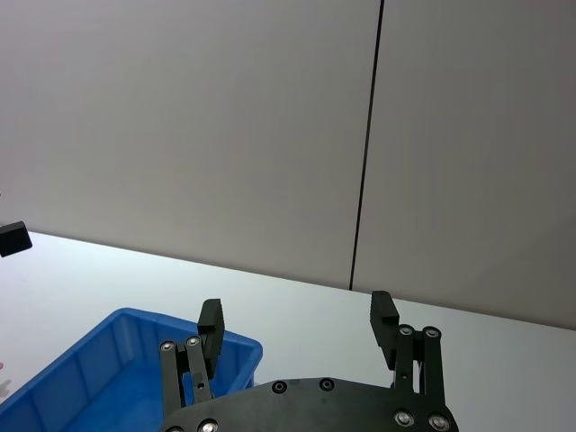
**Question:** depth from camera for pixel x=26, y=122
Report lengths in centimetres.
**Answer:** approximately 62.4 centimetres

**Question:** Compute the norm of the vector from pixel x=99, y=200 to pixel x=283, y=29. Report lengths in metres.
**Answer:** approximately 0.444 metres

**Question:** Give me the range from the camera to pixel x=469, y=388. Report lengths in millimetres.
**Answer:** approximately 398 millimetres

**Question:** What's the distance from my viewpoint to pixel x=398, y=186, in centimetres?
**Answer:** approximately 49.2 centimetres

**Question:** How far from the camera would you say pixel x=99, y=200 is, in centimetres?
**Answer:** approximately 64.8 centimetres

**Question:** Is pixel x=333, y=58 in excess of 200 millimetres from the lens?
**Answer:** yes

